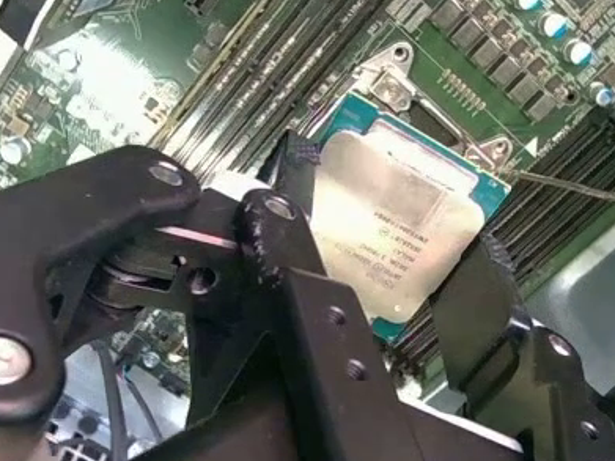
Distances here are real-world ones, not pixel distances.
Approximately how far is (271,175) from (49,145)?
15.1cm

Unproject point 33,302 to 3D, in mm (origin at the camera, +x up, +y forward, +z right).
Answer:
(-8, 73, -31)

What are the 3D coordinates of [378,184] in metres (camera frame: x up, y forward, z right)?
(0.011, 0.145, 0.017)

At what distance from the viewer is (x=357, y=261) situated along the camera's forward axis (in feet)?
0.503

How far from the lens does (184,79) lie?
9.59 inches

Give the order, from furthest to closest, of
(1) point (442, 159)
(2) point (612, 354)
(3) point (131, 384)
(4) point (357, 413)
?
(3) point (131, 384) → (2) point (612, 354) → (1) point (442, 159) → (4) point (357, 413)

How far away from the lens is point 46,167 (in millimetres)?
262

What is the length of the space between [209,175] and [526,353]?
168mm

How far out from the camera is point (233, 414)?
0.248 feet

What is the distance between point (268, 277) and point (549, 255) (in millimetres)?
207

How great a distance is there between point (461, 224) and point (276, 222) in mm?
57

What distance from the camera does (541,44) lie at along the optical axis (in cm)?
23.1

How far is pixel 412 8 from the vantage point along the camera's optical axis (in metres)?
0.228

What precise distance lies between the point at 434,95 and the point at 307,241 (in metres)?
0.151

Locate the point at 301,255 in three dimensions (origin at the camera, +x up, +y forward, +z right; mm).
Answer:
(-4, 104, -1)

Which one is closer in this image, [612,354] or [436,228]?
[436,228]

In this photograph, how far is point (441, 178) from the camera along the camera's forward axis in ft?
0.475

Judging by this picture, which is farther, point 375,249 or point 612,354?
point 612,354

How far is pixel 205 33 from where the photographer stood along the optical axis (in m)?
0.235

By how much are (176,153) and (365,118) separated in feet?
0.431

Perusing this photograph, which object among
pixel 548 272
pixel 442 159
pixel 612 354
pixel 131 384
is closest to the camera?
pixel 442 159

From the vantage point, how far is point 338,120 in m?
0.141

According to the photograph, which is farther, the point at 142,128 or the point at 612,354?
the point at 142,128
